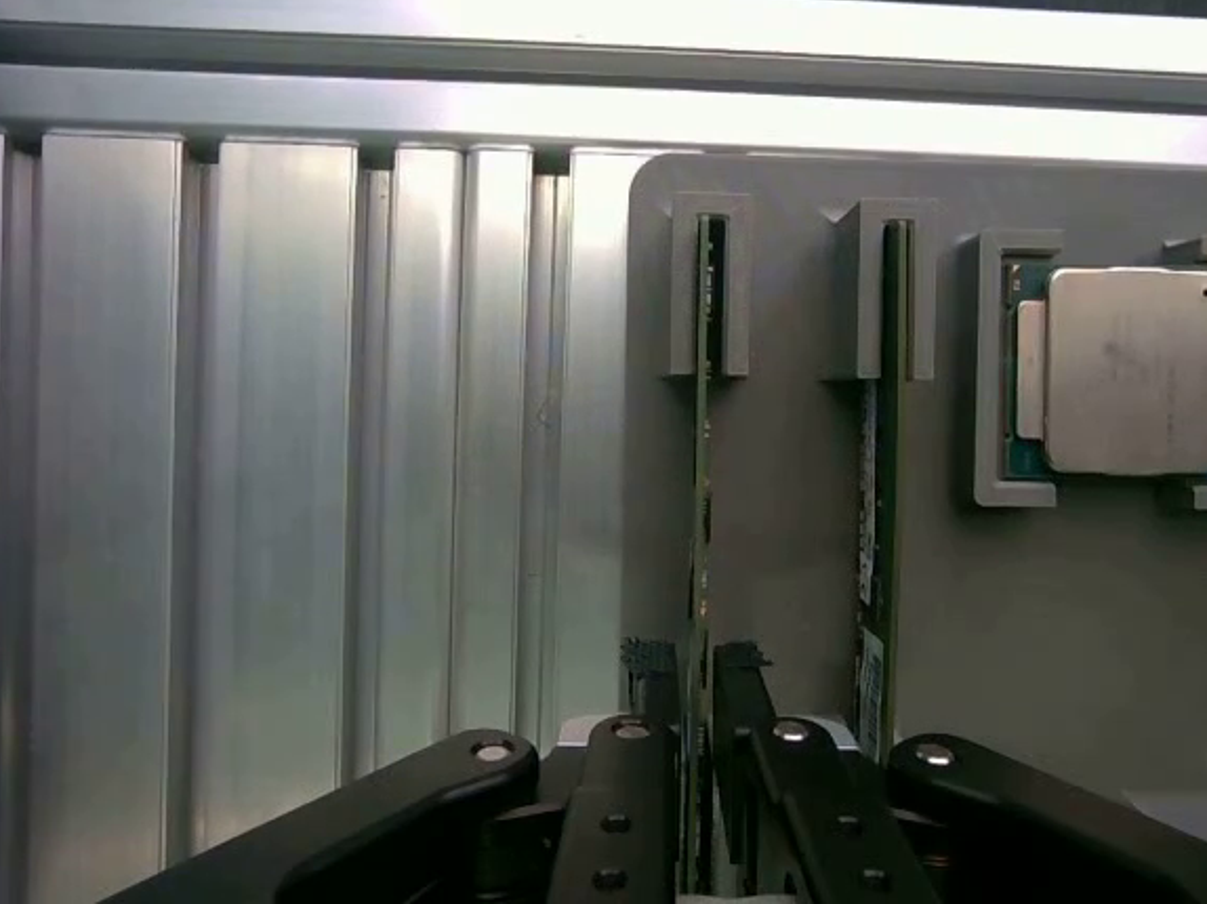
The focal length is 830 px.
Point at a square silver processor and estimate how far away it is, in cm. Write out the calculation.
Location: (1136, 337)
Edge pixels: (1135, 270), (1135, 474)
Span in the image = 474 - 270 = 204 px
True span ≈ 4.2 cm
Distance = focal length · true span / span in the image = 830 · 4.2 / 204 = 17.1 cm
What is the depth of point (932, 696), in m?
0.18
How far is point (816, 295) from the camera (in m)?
0.18
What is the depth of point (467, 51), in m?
0.19
